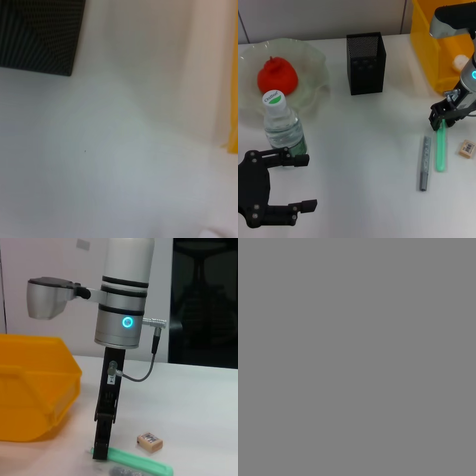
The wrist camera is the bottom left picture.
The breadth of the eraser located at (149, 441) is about 22 mm.
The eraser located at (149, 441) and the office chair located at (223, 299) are 1452 mm apart.
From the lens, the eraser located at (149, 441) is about 497 mm away.
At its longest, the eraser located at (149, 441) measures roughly 35 mm.
